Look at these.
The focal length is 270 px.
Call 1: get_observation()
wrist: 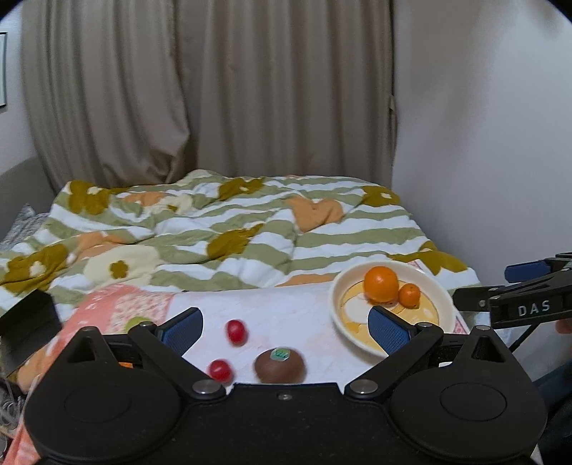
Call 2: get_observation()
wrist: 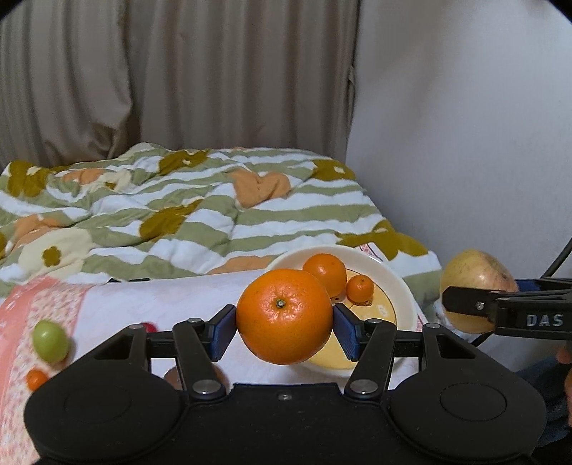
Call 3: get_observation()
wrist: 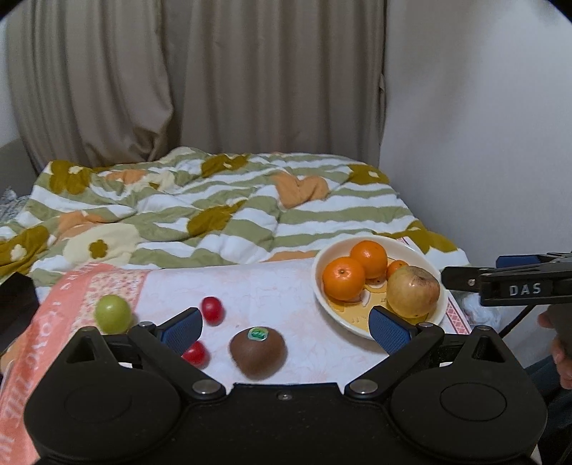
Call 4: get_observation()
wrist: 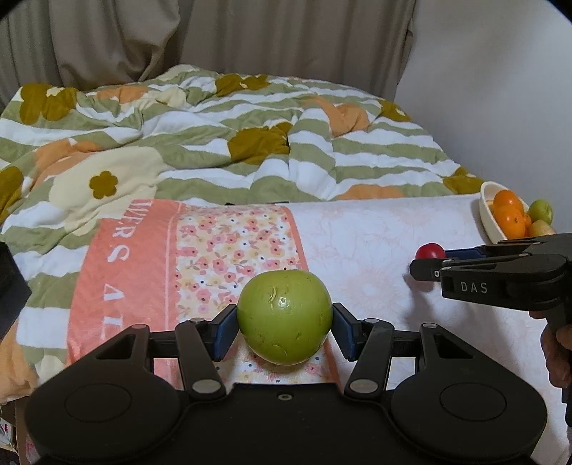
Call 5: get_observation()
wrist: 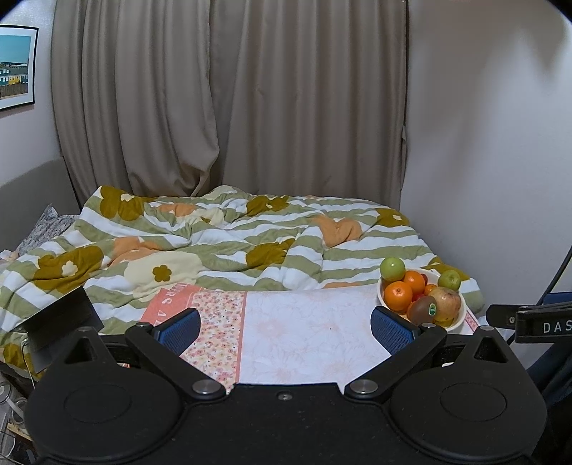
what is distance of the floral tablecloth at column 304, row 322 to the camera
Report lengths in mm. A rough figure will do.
474 mm
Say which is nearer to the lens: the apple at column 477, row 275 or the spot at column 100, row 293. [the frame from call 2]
the apple at column 477, row 275
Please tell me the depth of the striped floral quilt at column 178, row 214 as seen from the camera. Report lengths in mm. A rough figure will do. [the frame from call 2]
738 mm
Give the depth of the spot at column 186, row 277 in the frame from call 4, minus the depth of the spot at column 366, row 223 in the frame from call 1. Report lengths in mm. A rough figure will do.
-755 mm
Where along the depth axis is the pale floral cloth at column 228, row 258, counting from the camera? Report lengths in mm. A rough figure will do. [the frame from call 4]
217 mm
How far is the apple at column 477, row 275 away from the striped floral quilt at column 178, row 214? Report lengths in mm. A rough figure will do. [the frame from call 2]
749 mm
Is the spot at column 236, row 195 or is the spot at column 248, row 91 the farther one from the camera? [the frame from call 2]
the spot at column 248, row 91
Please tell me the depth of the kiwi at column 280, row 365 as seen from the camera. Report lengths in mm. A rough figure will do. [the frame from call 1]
286 mm
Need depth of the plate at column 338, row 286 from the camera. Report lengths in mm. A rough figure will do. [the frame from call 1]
406 mm
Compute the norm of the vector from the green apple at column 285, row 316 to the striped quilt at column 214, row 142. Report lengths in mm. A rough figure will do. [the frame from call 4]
586 mm
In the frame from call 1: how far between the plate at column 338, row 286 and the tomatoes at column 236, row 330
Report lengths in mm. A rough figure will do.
168 mm
